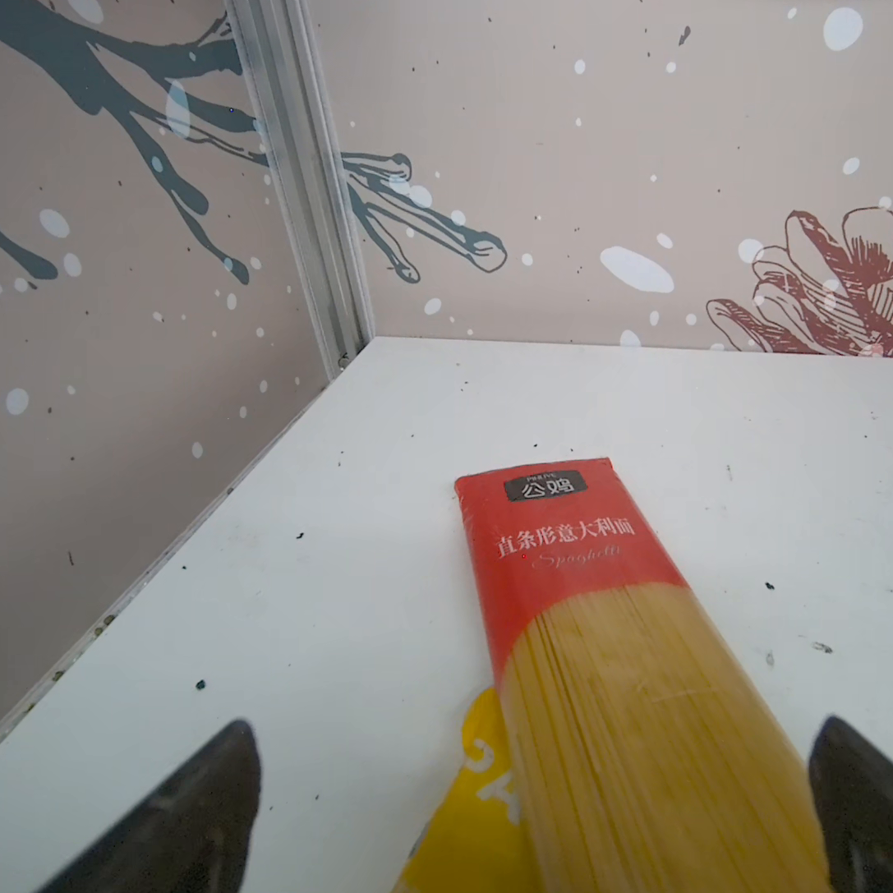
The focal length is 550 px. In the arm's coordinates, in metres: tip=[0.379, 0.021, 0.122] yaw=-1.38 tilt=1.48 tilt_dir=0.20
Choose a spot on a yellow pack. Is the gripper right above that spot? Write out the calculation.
Yellow pack: at (470, 874)
Where the gripper would land: below the image
Error right in the image ~ -0.019 m
Error up in the image ~ 0.017 m
Image right, in the arm's axes = (cos(yaw), sin(yaw)) = (cos(-1.38), sin(-1.38)) = (0.190, -0.982)
Image up, in the arm's axes = (-sin(yaw), cos(yaw)) = (0.982, 0.190)
Move = error right * image right + error up * image up = -0.019 * (0.190, -0.982) + 0.017 * (0.982, 0.190) = (0.013, 0.022) m
Target = tip + move = (0.379, 0.021) + (0.013, 0.022) = (0.392, 0.043) m
Length of the move = sqrt(0.013**2 + 0.022**2) = 0.026 m
Lined up (within 0.02 m)? 0.026 >= 0.02, so no
